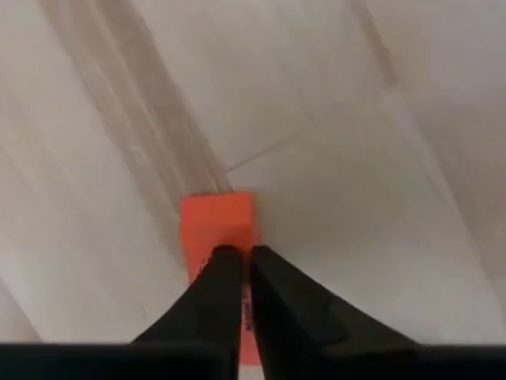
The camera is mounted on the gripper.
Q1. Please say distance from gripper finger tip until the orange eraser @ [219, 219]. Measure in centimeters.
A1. 1.4 cm

